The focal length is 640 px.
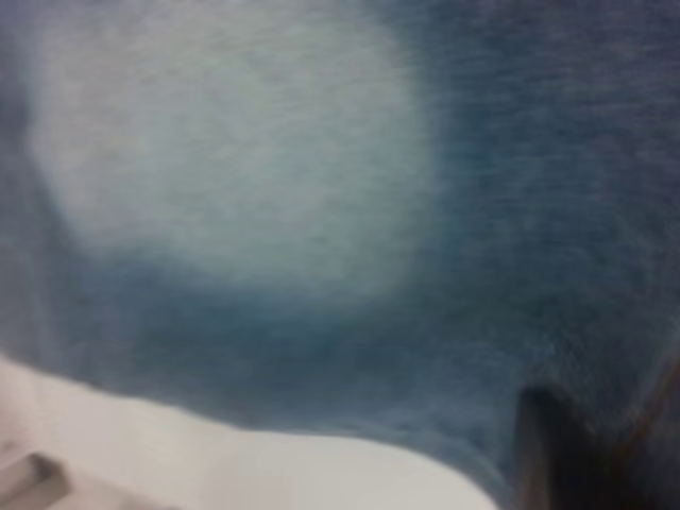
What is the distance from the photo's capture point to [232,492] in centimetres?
28.7

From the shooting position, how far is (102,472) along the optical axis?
1.209 ft

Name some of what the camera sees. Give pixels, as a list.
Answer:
- faded denim (233, 191)

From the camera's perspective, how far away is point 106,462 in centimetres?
36.2
